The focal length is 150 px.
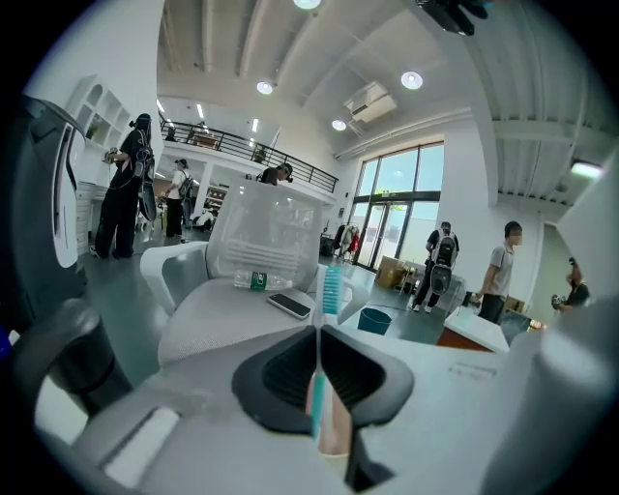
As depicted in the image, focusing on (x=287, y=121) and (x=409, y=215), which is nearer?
(x=409, y=215)

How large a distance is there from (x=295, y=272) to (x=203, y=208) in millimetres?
5658

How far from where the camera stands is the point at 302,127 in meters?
4.824

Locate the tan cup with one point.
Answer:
[336, 430]

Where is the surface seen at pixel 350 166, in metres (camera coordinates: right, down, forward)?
(1.545, -3.576, 5.502)

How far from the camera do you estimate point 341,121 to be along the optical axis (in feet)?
12.761

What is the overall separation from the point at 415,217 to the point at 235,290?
14.581 ft

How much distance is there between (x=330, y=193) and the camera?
5.998m

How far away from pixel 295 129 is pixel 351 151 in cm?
240.6

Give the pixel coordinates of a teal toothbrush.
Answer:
(332, 290)

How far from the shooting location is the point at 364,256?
4.881m

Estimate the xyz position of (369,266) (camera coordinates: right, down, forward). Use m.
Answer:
(1.836, 0.463, 4.577)

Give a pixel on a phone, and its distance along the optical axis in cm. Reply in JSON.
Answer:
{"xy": [290, 305], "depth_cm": 45.7}

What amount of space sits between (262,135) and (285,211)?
271.21 inches

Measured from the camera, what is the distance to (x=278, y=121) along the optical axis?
4.462 meters

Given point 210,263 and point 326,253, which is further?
point 326,253

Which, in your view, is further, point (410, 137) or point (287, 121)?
point (287, 121)

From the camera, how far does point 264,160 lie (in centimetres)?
472.2

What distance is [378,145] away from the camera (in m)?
4.245

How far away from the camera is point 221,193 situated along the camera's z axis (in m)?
5.095
